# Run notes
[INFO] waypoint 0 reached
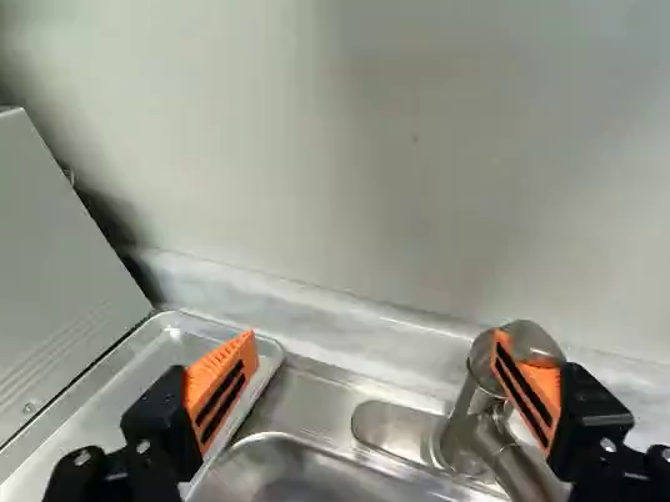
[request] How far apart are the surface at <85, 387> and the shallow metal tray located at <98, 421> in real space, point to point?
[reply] approx. 5.1cm
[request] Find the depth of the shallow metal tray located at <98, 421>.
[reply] approx. 38.4cm
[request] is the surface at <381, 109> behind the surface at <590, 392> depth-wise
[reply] yes
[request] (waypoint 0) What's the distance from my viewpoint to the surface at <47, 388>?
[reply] approx. 37.5cm
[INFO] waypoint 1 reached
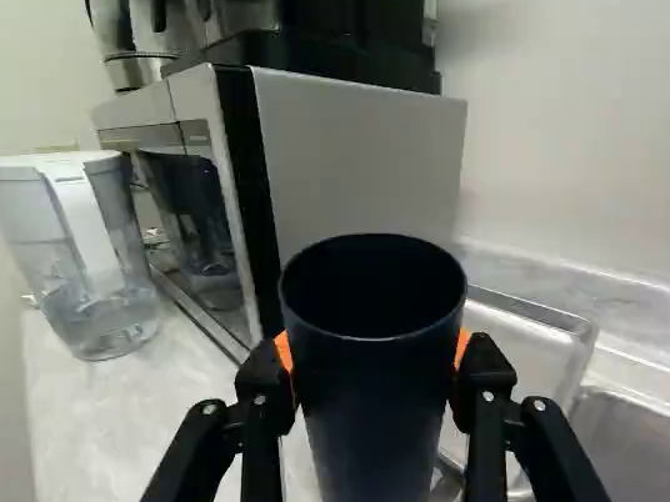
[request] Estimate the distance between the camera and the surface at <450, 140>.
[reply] approx. 41.7cm
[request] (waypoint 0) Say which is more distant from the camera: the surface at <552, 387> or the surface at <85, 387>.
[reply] the surface at <85, 387>
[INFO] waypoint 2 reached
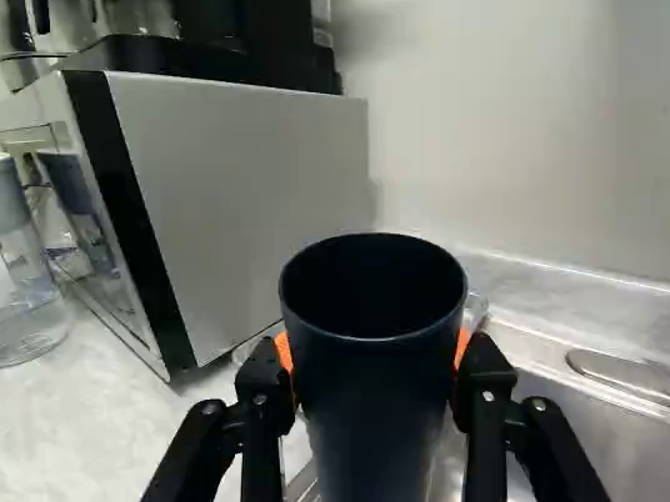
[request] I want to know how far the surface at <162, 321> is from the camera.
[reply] approx. 31.0cm
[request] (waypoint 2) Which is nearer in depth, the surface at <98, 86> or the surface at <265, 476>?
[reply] the surface at <265, 476>
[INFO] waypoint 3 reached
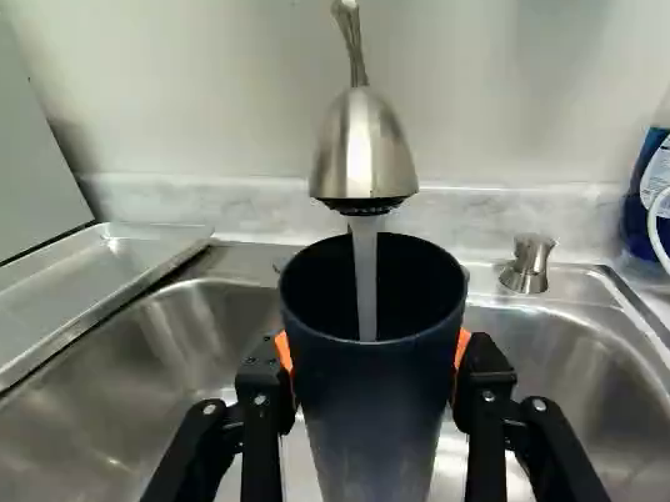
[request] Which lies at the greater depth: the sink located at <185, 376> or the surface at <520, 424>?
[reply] the sink located at <185, 376>
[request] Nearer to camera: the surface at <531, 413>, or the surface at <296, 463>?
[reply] the surface at <531, 413>
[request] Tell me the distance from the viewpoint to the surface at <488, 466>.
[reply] approx. 8.6cm
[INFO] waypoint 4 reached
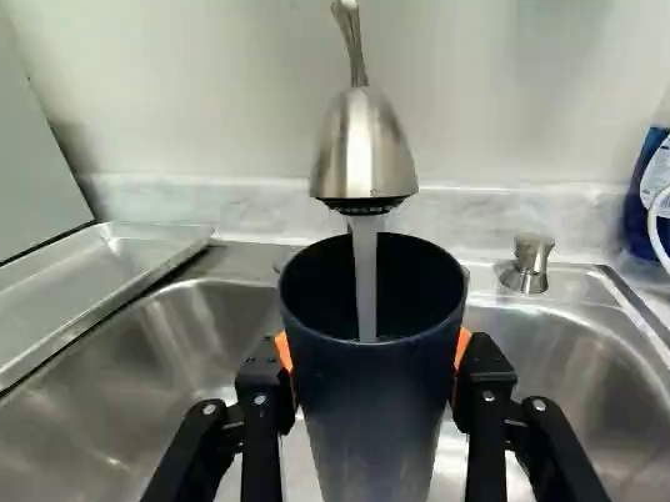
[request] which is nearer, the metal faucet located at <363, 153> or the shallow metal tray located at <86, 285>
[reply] the metal faucet
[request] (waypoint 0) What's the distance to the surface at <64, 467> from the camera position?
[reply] approx. 10.1cm
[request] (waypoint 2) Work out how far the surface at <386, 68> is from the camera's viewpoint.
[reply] approx. 50.3cm
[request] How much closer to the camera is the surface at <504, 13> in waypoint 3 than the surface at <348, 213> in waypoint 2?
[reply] 18.8cm
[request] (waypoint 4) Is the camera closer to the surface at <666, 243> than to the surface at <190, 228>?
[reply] yes
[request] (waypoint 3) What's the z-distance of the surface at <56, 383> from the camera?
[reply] approx. 29.7cm
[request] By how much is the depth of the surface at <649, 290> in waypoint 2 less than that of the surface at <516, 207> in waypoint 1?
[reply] 13.5cm
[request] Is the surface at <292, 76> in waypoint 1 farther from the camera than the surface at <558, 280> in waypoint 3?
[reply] no
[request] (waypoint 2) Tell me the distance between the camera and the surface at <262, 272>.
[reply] approx. 38.9cm
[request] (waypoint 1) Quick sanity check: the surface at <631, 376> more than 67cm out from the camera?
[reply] no
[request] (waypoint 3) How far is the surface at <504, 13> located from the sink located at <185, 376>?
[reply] approx. 58.9cm
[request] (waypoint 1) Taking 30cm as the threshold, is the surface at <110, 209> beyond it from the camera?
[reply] yes
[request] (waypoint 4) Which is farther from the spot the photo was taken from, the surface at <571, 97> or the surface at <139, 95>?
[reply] the surface at <139, 95>
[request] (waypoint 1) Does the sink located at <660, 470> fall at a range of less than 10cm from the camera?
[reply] no
